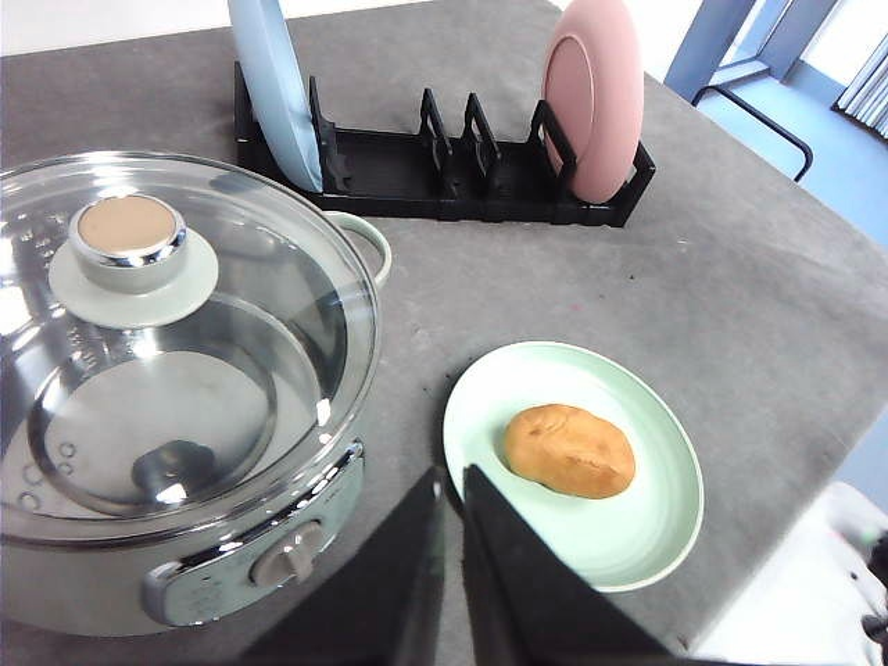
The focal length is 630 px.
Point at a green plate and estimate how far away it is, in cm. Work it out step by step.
Pixel: (625, 540)
Endpoints: (462, 377), (695, 536)
Size in the image = √((695 − 462)² + (536 − 377)²) = 282 px
Real size ≈ 20.2 cm
Distance from the camera = focal length × real size / size in the image = 630 × 20.2 / 282 = 45.1 cm
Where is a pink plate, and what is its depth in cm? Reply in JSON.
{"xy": [593, 82], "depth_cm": 56.4}
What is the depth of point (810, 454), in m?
0.56
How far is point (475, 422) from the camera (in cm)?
48.9
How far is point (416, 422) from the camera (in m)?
0.48
